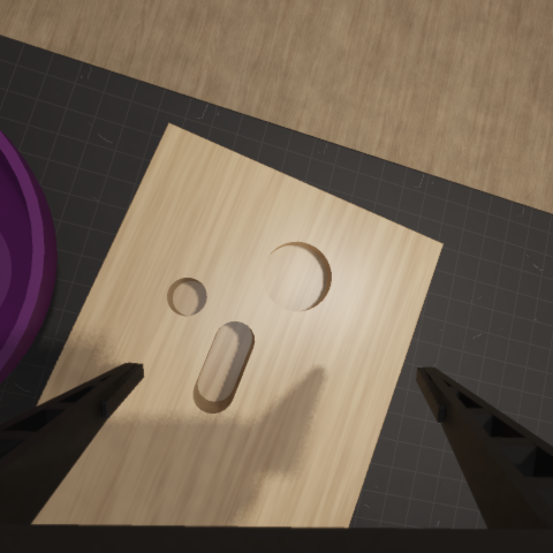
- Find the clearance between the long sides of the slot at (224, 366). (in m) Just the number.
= 0.02
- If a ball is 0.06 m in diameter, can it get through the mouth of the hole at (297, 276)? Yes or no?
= No
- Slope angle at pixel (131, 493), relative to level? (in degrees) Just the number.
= 0
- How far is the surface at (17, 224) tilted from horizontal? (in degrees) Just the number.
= 45
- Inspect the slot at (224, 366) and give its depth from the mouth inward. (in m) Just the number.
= 0.03
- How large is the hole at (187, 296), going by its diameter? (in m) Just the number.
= 0.02
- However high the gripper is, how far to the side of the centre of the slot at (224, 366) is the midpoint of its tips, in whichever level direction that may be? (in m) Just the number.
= 0.02
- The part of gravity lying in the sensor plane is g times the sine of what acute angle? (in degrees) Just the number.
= 8
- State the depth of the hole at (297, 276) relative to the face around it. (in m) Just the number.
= 0.01
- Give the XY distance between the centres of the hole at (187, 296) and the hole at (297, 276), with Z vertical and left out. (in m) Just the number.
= 0.06
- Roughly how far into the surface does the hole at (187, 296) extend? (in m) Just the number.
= 0.02
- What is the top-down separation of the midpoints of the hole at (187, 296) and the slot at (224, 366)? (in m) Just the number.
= 0.04
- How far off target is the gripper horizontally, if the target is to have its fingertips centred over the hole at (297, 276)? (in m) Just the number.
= 0.05
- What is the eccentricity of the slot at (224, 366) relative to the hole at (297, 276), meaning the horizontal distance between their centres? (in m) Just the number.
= 0.06
